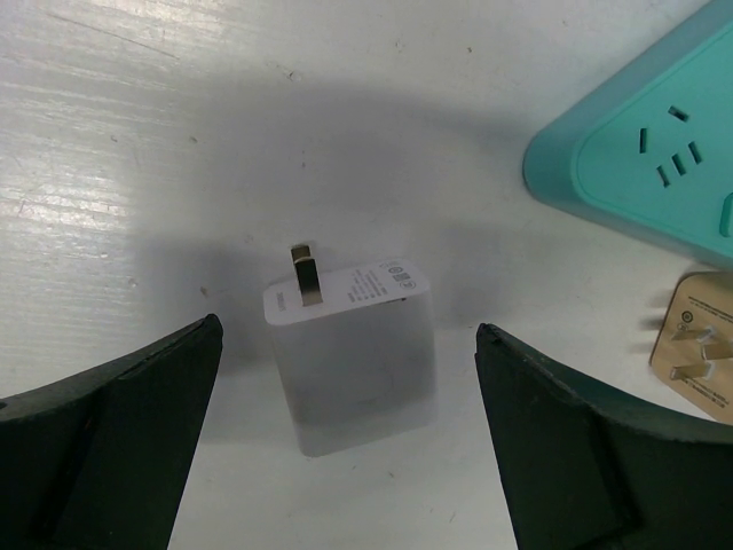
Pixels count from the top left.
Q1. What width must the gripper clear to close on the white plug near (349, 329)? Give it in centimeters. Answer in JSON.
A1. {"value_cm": 5.2}

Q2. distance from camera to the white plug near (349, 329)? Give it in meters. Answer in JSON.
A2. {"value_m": 0.142}

